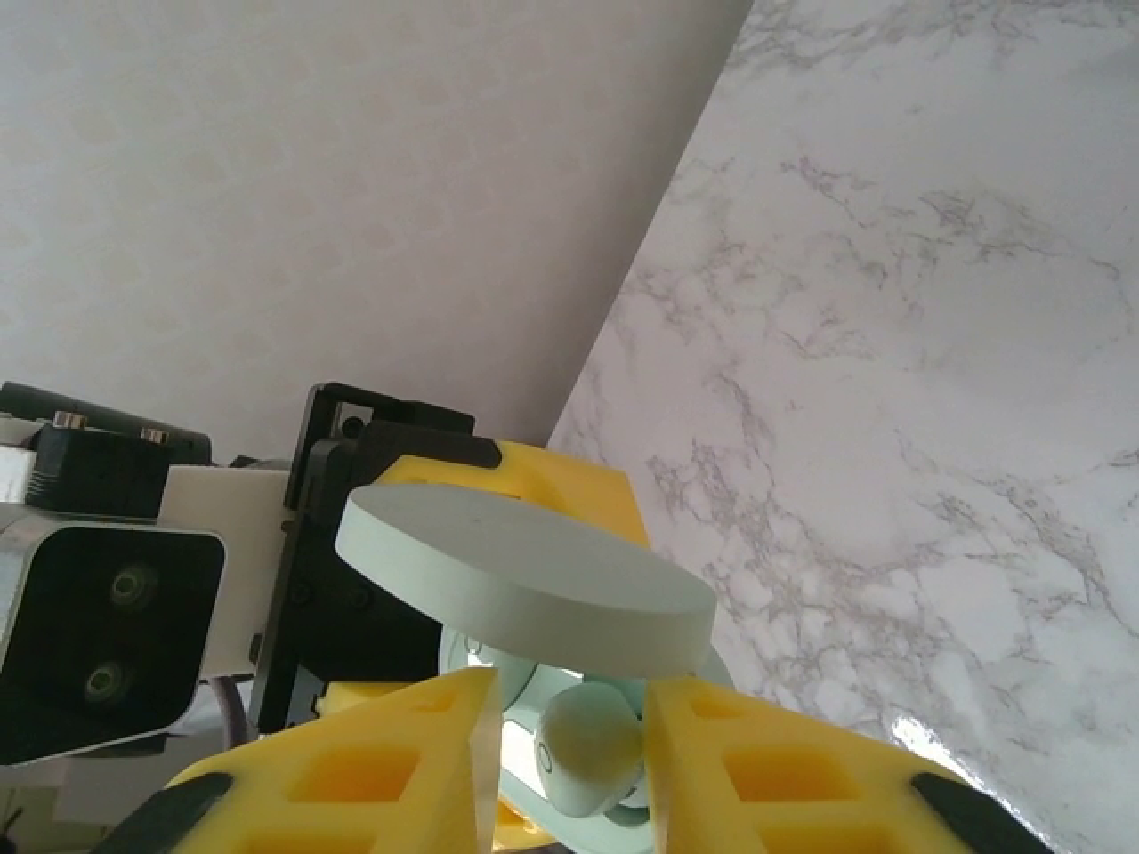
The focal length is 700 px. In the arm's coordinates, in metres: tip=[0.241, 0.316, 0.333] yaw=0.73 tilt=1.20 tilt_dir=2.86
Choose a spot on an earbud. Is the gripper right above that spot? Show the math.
Earbud: at (588, 739)
Going straight down, the gripper lands at: (593, 700)
Error right in the image ~ -0.001 m
Error up in the image ~ -0.004 m
Image right, in the arm's axes = (cos(yaw), sin(yaw)) = (cos(0.73), sin(0.73)) = (0.745, 0.667)
Image up, in the arm's axes = (-sin(yaw), cos(yaw)) = (-0.667, 0.745)
Move = error right * image right + error up * image up = -0.001 * (0.745, 0.667) + (-0.004) * (-0.667, 0.745) = (0.002, -0.004) m
Goal = tip + move = (0.241, 0.316) + (0.002, -0.004) = (0.243, 0.312) m
Distance to move = sqrt(0.002**2 + (-0.004)**2) = 0.004 m
Lined up (within 0.02 m)? 0.004 < 0.02, so yes
